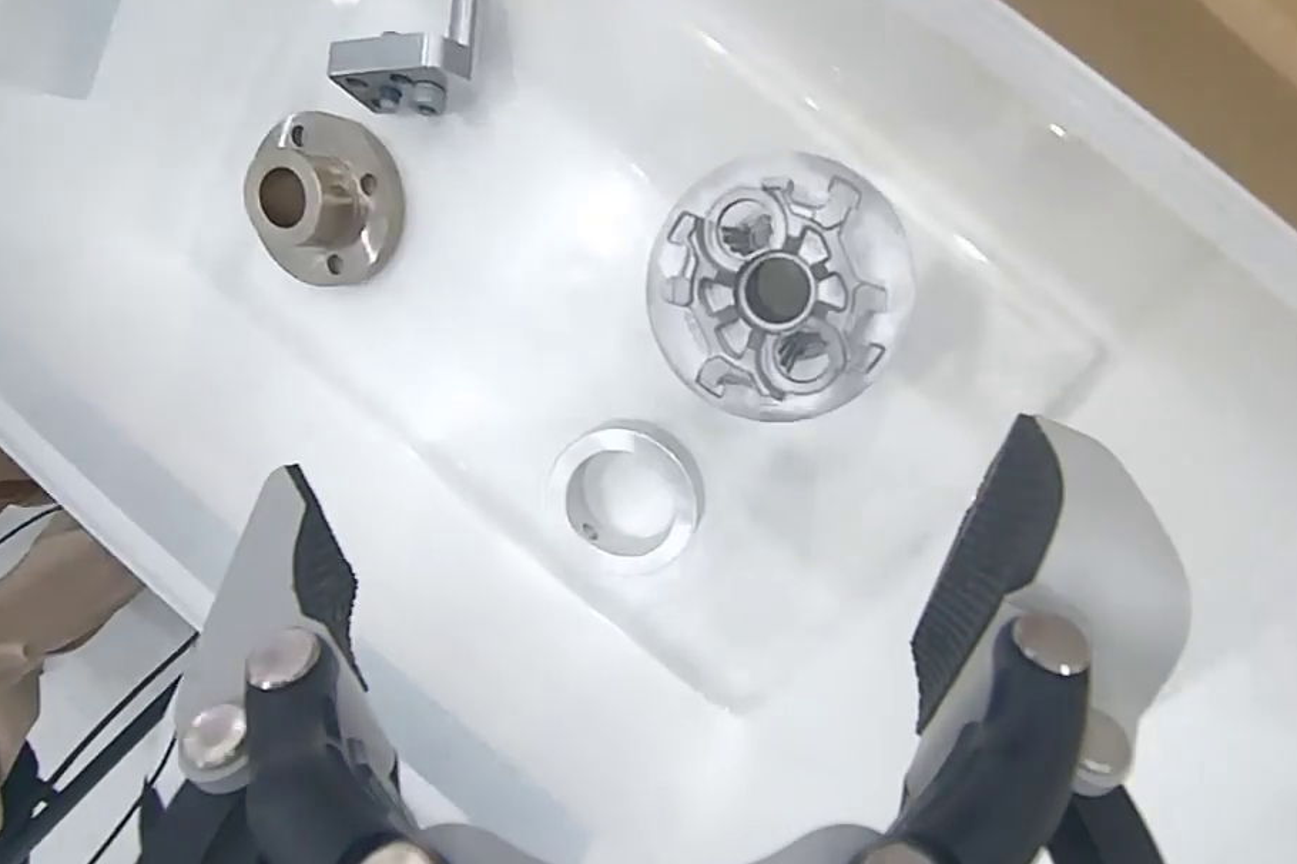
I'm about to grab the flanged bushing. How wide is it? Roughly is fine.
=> 0.05 metres
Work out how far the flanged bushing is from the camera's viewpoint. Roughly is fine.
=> 0.22 metres
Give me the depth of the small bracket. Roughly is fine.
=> 0.19 metres
